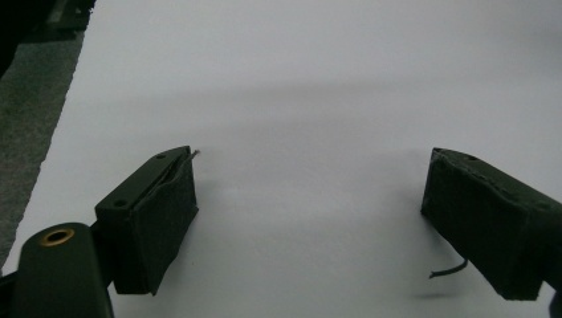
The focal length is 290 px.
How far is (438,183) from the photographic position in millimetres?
79

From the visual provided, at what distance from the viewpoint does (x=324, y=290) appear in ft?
0.293

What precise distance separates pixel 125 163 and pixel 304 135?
6.5 centimetres

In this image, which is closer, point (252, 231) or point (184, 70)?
point (252, 231)

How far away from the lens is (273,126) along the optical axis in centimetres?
10.8

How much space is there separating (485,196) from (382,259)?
41 mm

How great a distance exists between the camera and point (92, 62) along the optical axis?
13.2 cm

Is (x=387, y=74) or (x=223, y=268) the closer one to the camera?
(x=223, y=268)

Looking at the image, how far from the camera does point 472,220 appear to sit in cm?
6.6

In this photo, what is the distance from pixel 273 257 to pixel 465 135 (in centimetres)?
8.4

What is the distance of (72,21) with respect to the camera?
34.53 inches

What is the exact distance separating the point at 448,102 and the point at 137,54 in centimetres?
13.9

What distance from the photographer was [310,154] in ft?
0.351

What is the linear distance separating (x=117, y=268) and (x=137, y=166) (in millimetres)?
48

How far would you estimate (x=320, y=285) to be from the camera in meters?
0.090

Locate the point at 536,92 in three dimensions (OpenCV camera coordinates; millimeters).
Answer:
(111, -29, 125)

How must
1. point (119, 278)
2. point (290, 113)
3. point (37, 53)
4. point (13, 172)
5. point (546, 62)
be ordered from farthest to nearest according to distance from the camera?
point (37, 53)
point (13, 172)
point (546, 62)
point (290, 113)
point (119, 278)

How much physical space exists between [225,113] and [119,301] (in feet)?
0.229

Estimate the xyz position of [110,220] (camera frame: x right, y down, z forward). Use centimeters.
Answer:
(-3.5, 1.3, 5.8)

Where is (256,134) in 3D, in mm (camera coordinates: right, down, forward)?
(-9, -9, 107)

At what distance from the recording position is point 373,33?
0.455 ft

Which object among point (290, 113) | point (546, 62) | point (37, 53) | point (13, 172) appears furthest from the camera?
point (37, 53)

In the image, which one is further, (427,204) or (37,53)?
(37,53)
